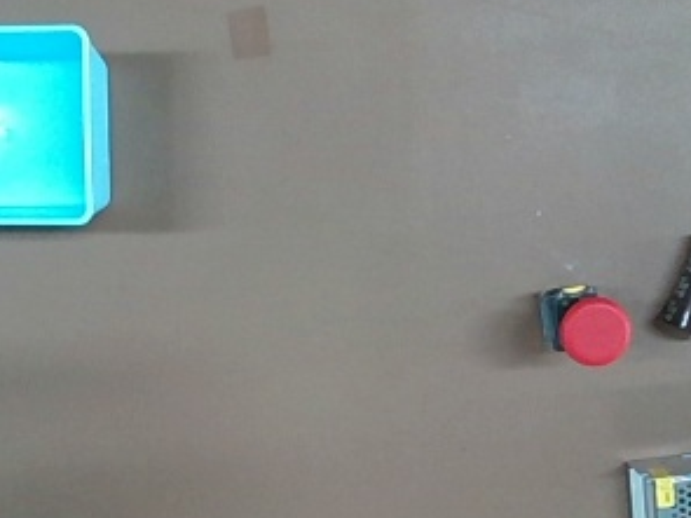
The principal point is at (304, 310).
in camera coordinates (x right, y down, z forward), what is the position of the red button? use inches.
(6.3, 0.3, 19.7)
